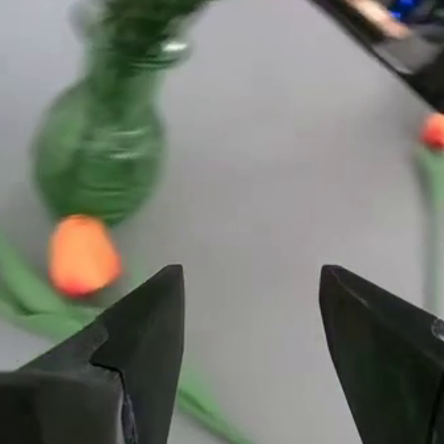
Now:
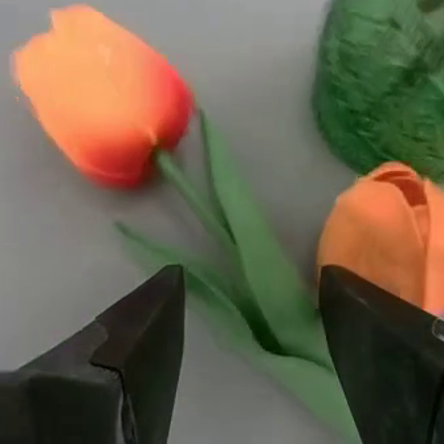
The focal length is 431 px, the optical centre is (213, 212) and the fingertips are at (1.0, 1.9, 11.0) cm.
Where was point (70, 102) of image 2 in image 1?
out of view
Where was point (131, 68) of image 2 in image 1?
out of view
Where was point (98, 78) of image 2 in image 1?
out of view
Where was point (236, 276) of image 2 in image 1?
[8, 291]
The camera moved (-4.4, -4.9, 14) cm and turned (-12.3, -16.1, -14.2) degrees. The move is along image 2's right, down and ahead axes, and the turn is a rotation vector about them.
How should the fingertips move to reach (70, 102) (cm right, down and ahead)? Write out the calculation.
In image 1: out of view, so can't triangulate
Depth ≈ 10.6 cm
Right of the camera = (x − centre x) × depth ÷ focal length = (70 − 213) × 10.6 ÷ 431 = -3.5 cm
Down from the camera = (y − centre y) × depth ÷ focal length = (102 − 212) × 10.6 ÷ 431 = -2.7 cm
Offset = (right, down, depth) − fingertips = (-3.5, -2.7, 10.6) − (1.0, 1.9, 11.0) = (-4.5, -4.6, -0.4) cm
Between the fingers? no
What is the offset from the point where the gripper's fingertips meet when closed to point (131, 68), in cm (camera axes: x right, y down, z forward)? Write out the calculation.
In image 1: out of view, so can't triangulate
Depth ≈ 11.1 cm
Right of the camera = (x − centre x) × depth ÷ focal length = (131 − 213) × 11.1 ÷ 431 = -2.1 cm
Down from the camera = (y − centre y) × depth ÷ focal length = (68 − 212) × 11.1 ÷ 431 = -3.7 cm
Offset = (right, down, depth) − fingertips = (-2.1, -3.7, 11.1) − (1.0, 1.9, 11.0) = (-3.1, -5.6, 0.1) cm
Between the fingers? no
